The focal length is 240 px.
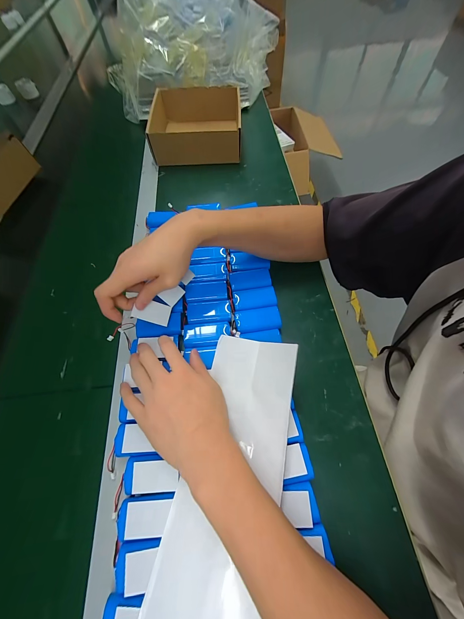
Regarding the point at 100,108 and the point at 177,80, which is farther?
the point at 100,108

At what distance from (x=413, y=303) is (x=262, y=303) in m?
0.199

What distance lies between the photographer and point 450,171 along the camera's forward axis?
0.239 metres

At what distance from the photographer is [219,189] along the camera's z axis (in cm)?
52.5

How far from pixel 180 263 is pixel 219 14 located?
0.731 meters

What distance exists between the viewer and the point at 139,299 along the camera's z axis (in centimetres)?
31.4

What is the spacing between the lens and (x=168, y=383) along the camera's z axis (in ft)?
0.861

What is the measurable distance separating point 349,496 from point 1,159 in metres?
0.878

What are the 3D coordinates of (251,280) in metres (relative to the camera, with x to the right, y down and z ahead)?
(0.031, -0.046, 0.388)

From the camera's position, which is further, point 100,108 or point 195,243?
point 100,108

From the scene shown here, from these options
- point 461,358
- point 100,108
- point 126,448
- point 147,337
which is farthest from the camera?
point 100,108

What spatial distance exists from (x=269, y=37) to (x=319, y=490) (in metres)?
0.934

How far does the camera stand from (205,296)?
37.6 centimetres

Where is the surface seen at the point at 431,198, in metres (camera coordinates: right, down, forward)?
(0.205, -0.114, 0.245)

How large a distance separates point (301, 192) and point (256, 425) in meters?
1.545

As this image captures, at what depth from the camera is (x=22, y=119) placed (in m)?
0.831

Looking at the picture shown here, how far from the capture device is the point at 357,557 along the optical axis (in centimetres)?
24.1

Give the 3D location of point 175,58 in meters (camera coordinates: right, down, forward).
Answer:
(-0.138, -0.610, 0.581)

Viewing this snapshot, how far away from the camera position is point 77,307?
410mm

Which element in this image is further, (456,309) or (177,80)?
(177,80)

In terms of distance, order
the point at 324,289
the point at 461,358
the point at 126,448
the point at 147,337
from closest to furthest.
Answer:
the point at 461,358 → the point at 126,448 → the point at 147,337 → the point at 324,289

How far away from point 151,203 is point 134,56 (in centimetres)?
41.5

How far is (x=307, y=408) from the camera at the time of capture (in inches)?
12.31
